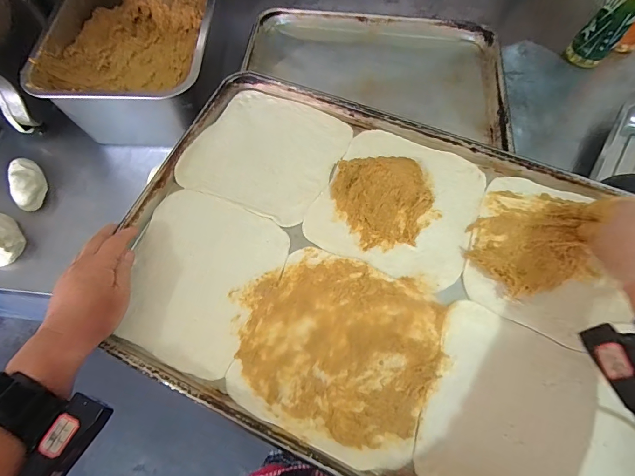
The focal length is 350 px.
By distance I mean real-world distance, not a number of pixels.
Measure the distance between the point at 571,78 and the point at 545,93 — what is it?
0.274 feet

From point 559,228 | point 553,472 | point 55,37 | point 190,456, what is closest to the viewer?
point 553,472

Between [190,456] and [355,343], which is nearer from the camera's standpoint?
[355,343]

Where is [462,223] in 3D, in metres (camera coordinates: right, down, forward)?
(0.177, -0.018, 0.441)

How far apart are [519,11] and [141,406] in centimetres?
152.8

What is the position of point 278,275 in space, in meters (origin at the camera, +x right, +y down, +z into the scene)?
(-0.047, 0.044, 0.413)

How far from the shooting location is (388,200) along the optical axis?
445 millimetres

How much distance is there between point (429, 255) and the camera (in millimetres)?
424

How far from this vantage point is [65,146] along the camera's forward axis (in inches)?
26.03

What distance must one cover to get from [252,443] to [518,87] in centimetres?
130.7

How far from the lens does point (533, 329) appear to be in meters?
0.395

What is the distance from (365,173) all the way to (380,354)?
21.7cm

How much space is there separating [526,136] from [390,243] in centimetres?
40.3

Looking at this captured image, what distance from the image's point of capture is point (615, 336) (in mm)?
332

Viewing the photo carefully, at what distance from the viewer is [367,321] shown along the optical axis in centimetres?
39.6

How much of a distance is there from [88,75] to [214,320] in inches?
20.08

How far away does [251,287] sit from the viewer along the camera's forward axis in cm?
40.8

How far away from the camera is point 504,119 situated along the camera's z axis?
515mm

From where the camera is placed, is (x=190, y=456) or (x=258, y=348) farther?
(x=190, y=456)

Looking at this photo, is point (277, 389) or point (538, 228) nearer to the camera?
point (277, 389)

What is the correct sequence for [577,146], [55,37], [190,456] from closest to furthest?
[55,37] → [577,146] → [190,456]

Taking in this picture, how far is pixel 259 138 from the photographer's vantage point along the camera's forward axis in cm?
48.9

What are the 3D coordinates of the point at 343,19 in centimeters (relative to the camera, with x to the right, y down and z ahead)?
(4.5, -37.9, 59.5)
